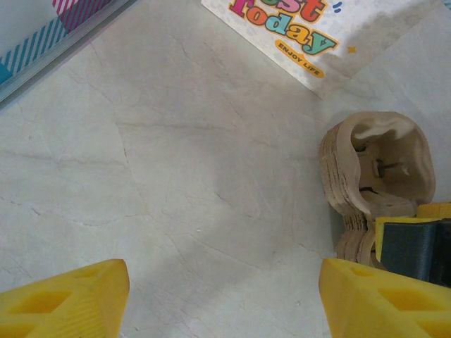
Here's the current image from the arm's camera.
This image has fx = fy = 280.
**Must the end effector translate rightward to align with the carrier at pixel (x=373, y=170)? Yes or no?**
yes

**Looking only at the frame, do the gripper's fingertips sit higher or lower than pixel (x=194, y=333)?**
Higher.

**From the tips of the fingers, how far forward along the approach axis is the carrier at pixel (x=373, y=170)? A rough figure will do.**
0.22 meters.

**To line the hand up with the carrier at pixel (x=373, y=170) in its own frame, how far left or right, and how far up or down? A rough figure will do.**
0.18 meters to the right / 0.07 meters down.

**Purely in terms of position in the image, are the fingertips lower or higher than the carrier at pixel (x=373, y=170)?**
Lower.

